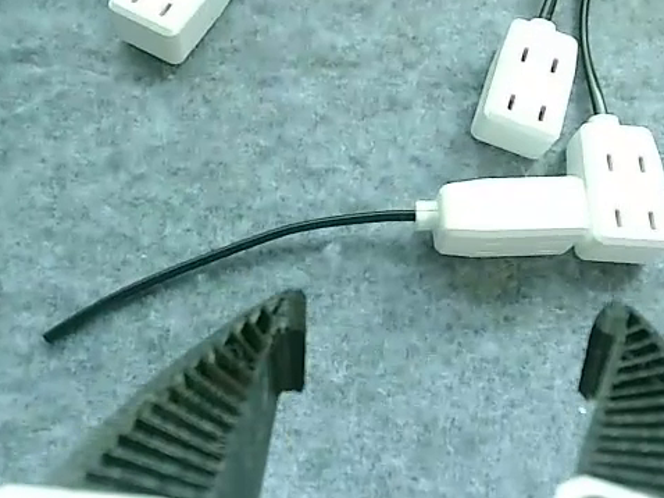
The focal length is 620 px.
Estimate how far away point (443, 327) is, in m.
0.220
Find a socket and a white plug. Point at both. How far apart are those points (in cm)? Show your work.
Socket: at (621, 191), depth ≈ 21.8 cm
White plug: at (510, 217), depth ≈ 20.7 cm
Difference across the image ≈ 4.2 cm
Depth difference = 21.8 - 20.7 = 1.1 cm
Straight-line distance = √(difference across the image² + depth difference²) = √(4.2² + 1.1²) = 4.3 cm
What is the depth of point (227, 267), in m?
0.221
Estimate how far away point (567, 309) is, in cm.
22.4
